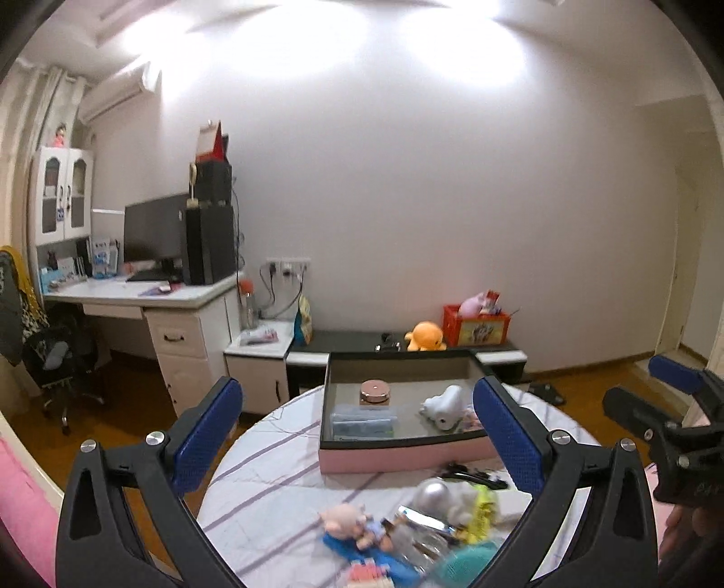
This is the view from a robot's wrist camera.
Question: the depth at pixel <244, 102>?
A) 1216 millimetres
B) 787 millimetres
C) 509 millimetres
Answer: A)

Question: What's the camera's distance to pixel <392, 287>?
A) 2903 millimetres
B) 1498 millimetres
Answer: B)

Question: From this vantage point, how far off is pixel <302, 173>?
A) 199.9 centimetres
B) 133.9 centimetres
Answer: B)

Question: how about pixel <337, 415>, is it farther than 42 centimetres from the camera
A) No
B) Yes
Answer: A)

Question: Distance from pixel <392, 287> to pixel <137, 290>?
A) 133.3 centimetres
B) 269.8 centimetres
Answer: A)

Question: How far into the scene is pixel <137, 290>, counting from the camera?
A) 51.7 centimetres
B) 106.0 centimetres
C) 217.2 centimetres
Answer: B)

